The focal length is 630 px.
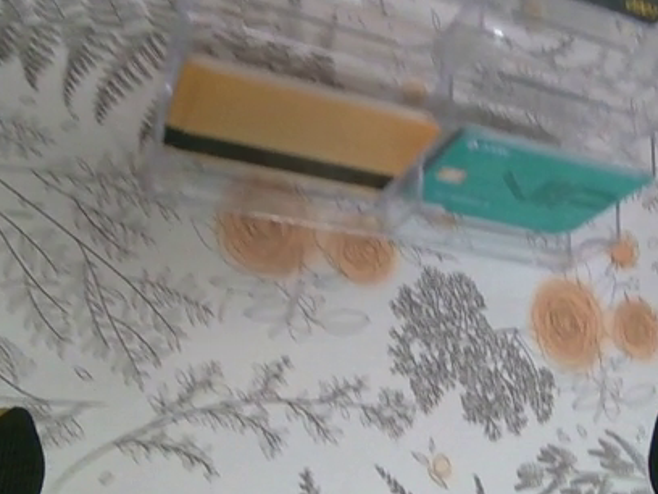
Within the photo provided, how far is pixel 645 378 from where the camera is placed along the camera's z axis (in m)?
0.299

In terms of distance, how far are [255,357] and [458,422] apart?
8.8 cm

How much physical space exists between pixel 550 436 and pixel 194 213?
176 millimetres

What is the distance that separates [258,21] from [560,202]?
0.495 feet

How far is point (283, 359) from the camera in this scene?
0.237 m

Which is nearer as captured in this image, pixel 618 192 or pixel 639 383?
pixel 618 192

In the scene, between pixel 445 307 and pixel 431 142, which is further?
pixel 445 307

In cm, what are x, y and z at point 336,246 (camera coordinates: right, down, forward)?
(0.3, -0.1, 25.5)

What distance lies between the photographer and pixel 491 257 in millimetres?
282

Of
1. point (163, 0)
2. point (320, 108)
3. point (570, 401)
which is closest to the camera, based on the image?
point (320, 108)

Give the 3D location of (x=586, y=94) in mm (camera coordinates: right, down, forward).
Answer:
(137, -81, 328)

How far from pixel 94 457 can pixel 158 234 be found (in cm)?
7.7

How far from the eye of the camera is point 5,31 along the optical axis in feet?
0.742

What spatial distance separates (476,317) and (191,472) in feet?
0.431

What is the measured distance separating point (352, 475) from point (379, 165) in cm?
11.6

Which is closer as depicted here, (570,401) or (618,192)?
(618,192)

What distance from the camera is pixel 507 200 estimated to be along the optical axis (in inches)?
10.49

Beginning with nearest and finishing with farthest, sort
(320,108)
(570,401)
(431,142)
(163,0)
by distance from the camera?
(320,108) < (431,142) < (163,0) < (570,401)

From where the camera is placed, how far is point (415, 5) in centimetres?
30.0

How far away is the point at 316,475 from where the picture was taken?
232mm

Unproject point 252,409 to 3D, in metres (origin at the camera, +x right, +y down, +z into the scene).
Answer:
(-0.027, 0.058, 0.229)

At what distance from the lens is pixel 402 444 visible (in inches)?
9.72

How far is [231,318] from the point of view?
23.3cm
